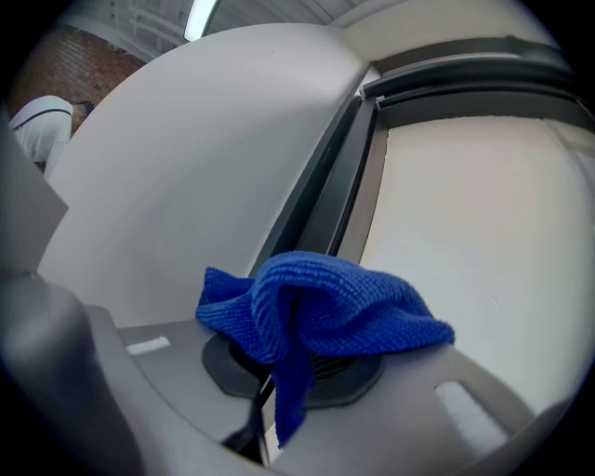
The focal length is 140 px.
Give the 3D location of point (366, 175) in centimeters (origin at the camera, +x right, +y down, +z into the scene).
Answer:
(8.9, -7.7, 16.1)

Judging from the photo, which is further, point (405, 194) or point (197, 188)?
point (405, 194)

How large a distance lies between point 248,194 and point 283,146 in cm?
9.4

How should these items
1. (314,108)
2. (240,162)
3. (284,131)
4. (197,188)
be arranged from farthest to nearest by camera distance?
(314,108) > (284,131) > (240,162) > (197,188)

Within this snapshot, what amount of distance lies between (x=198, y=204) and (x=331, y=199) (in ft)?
0.477

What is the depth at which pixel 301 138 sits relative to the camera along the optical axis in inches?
8.25

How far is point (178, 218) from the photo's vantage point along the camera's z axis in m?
0.120

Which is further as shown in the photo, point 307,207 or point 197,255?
point 307,207

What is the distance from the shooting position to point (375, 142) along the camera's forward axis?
181 mm

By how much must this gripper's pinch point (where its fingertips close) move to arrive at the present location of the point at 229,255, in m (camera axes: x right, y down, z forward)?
(-0.075, -0.029, 0.052)

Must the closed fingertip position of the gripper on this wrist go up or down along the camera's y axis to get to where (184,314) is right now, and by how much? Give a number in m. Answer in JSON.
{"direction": "down", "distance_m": 0.041}

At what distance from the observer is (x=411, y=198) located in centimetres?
16.1

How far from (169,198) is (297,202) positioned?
0.143 meters

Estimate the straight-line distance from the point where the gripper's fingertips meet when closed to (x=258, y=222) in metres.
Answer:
0.109

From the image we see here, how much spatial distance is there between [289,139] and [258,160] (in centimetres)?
6.8

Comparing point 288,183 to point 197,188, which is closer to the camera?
point 197,188

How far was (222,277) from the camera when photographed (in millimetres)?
80

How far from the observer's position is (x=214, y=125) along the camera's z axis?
0.127 meters

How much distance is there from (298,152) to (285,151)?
2.6cm

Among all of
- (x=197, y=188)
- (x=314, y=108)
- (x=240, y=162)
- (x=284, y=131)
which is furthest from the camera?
(x=314, y=108)

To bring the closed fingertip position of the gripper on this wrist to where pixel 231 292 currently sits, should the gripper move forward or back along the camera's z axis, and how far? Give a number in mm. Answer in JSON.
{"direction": "back", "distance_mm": 30}

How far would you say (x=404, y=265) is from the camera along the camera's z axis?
0.135 m

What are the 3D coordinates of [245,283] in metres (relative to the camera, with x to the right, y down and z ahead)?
(-0.031, 0.029, 0.080)

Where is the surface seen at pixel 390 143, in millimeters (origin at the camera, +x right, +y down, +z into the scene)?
(193, -188, 227)

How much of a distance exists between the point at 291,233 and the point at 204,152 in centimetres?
13.8

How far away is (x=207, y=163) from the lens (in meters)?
0.132

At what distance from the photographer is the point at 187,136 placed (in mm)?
111
